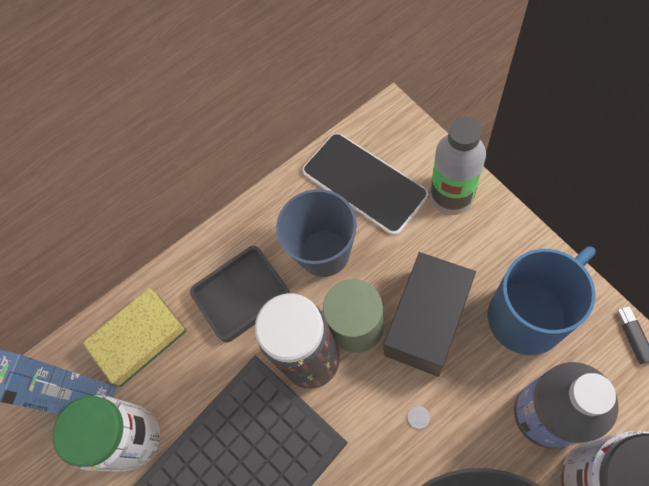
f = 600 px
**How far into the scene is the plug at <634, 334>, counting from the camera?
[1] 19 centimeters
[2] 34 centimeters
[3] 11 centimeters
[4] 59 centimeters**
[4]

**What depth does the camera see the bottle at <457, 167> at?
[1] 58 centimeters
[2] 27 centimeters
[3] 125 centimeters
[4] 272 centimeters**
[1]

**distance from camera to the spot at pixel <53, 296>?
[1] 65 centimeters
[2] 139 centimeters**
[2]

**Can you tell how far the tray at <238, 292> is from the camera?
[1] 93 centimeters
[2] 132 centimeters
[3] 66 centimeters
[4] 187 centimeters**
[3]

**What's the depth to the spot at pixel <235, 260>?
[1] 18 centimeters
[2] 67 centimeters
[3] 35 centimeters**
[2]

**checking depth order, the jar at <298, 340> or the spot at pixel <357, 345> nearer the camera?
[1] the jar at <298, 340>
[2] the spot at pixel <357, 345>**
[1]

